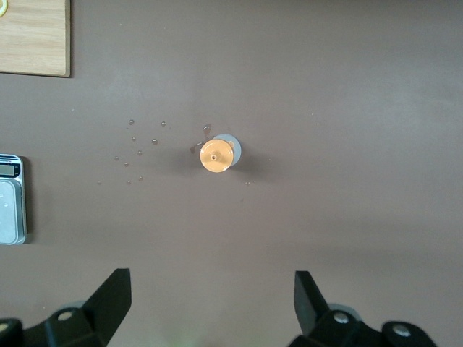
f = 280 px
The sauce bottle located at column 218, row 155 is located 29 cm from the end effector's fingertips.
